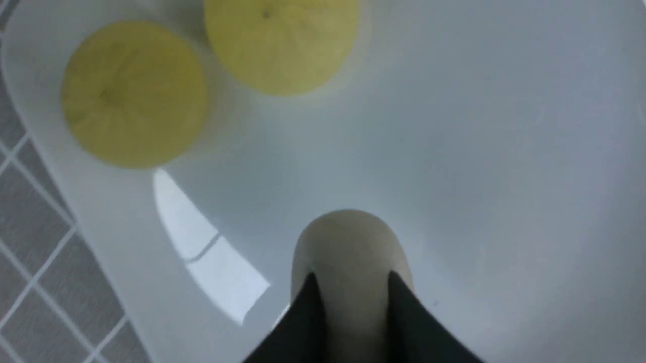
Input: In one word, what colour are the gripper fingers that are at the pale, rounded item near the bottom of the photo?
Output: Black
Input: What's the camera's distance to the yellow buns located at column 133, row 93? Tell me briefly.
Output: 17.1 cm or so.
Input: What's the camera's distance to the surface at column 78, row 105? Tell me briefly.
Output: Depth: 17.3 cm.
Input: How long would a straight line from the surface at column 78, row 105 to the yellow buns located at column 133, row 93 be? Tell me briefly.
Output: Around 2.2 cm, point to point.
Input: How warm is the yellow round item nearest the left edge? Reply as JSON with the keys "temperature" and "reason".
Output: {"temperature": null, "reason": "The photo can't show how warm the item is."}
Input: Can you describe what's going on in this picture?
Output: A gripper with dark fingers is at a pale, rounded, bun-like item over a white tray or dish. Two yellow round items sit near the tray's upper left edge. Beyond the tray on the left is a grey surface with a pattern of light crossing lines.
